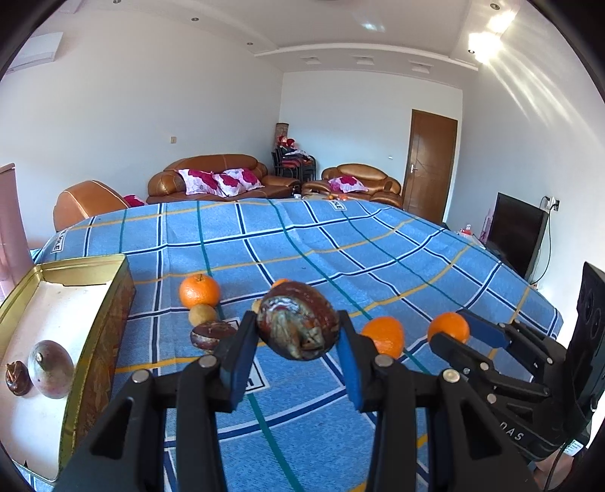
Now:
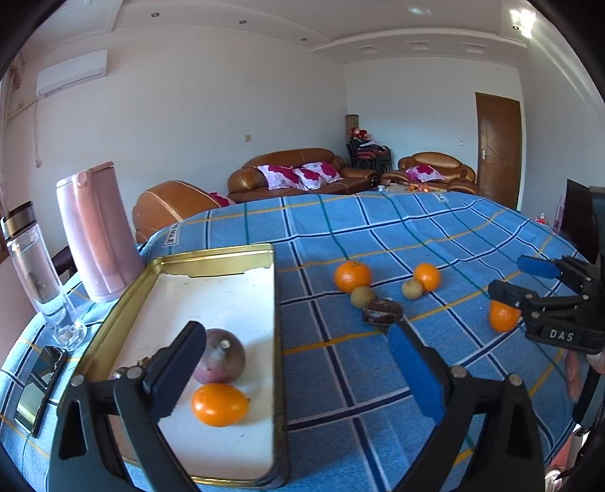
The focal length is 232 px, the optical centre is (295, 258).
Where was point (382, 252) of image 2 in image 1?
[249, 264]
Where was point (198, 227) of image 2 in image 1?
[81, 233]
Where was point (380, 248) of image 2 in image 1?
[249, 260]
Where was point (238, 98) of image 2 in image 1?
[171, 97]
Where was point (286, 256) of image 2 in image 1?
[150, 267]
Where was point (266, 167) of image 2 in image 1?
[185, 171]
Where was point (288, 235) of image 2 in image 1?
[158, 245]
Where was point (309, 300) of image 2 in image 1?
[153, 316]
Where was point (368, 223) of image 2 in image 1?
[243, 233]
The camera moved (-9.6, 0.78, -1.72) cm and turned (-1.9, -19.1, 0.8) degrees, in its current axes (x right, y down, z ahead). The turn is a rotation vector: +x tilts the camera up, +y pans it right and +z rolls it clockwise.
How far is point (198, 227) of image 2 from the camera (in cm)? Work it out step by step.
Match in image 1: (81, 233)
Lens distortion: too large to triangulate
Depth by eye ≈ 42.0 cm
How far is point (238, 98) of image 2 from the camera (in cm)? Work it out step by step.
Match in image 1: (171, 97)
Lens distortion: too large to triangulate
Depth by eye ≈ 231.7 cm
